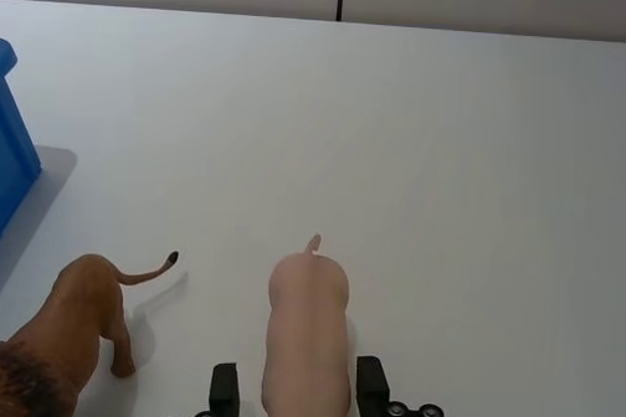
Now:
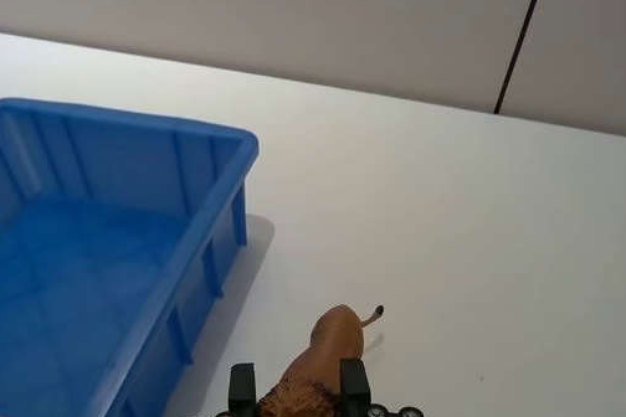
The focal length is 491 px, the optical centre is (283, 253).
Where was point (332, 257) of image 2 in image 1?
[139, 180]
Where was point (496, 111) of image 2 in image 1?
[337, 18]
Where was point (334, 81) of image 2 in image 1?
[164, 4]
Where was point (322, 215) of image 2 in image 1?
[134, 138]
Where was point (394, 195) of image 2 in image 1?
[217, 110]
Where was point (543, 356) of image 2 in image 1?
[362, 251]
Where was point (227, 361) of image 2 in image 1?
[1, 305]
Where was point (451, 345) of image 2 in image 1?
[264, 253]
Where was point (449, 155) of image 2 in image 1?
[282, 66]
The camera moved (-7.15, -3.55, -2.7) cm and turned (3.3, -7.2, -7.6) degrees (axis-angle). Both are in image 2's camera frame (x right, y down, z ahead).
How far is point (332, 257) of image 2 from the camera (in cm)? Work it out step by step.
Match in image 1: (139, 180)
Lens distortion: small
Without the rotation = (139, 180) rotated by (-3.3, 7.2, 7.6) degrees = (213, 196)
Disparity in x = 213 - 332 = -119 px
Pixels from centre = 213 - 283 = -70 px
Depth = (focal length * move right - pixels from centre * move ahead) / disparity = (491 * (-7.15) - (-70) * (-2.7)) / (-119) = (-3510.65 - 189) / (-119) = -3699.65 / (-119) = 31.1 cm
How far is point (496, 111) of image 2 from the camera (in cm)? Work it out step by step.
Match in image 1: (337, 18)
Lens distortion: small
Without the rotation = (337, 18) rotated by (-3.3, 7.2, 7.6) degrees = (427, 60)
Disparity in x = 427 - 496 = -69 px
Pixels from centre = 427 - 283 = 144 px
Depth = (focal length * move right - pixels from centre * move ahead) / disparity = (491 * (-7.15) - 144 * (-2.7)) / (-69) = (-3510.65 - (-388.8)) / (-69) = -3121.85 / (-69) = 45.2 cm
